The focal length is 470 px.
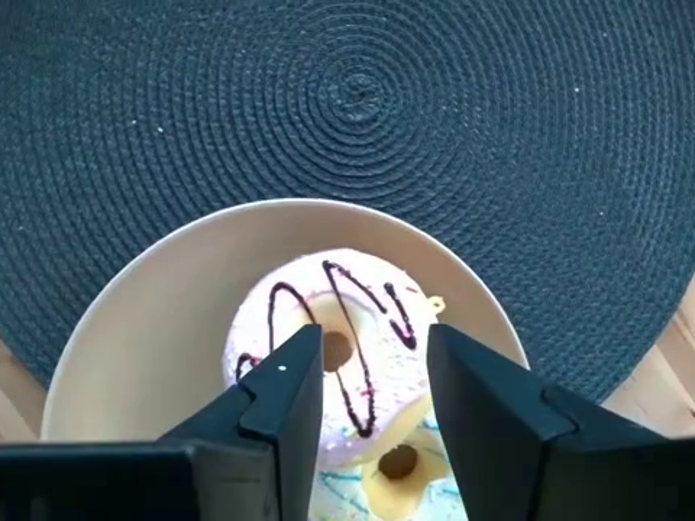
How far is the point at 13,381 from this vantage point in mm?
205

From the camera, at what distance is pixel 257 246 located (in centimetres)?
19.6

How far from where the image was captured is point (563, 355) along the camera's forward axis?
0.774 ft

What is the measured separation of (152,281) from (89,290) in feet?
0.148

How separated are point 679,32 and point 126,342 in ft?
1.024

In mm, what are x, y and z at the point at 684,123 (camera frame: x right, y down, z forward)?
(176, -72, 247)

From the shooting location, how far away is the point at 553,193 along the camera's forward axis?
238 mm

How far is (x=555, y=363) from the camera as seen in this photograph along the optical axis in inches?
9.27

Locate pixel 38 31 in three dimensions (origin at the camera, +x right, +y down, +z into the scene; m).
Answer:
(-0.141, -0.105, 0.209)

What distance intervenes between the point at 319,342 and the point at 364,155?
148 millimetres

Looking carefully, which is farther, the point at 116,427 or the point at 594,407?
the point at 116,427

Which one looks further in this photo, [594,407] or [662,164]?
[662,164]

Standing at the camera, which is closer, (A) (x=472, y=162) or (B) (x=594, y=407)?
(B) (x=594, y=407)

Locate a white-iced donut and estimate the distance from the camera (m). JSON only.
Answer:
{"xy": [333, 348], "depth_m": 0.176}

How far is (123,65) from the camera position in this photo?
0.213 meters

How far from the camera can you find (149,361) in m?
0.200

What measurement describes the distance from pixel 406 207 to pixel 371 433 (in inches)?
4.40

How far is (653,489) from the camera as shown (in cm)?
4.2
